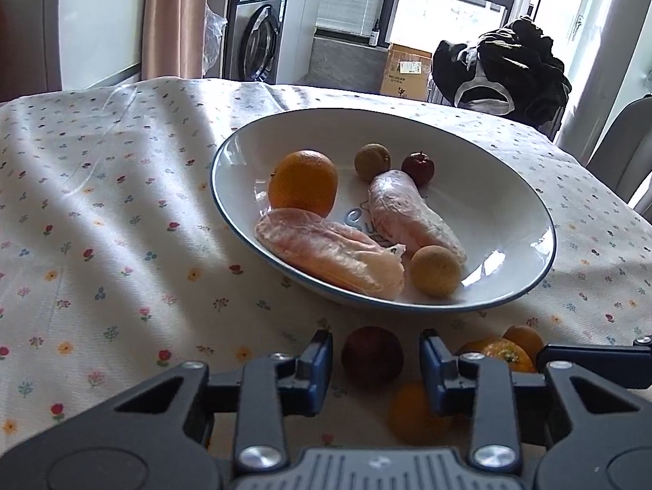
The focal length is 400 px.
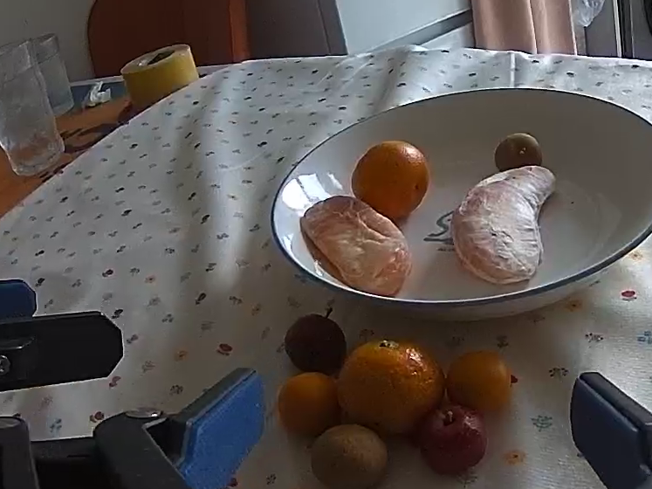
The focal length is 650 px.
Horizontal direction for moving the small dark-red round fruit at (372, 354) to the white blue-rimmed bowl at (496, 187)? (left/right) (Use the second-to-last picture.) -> right
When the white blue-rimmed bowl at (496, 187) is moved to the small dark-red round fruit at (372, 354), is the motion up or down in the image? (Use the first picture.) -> down
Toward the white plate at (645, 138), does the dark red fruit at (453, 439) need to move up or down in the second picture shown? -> up
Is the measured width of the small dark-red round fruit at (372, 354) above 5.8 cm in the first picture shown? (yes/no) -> No
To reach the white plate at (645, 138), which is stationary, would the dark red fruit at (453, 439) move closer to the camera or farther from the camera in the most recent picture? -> farther
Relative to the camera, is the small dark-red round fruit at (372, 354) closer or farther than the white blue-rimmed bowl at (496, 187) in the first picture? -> closer
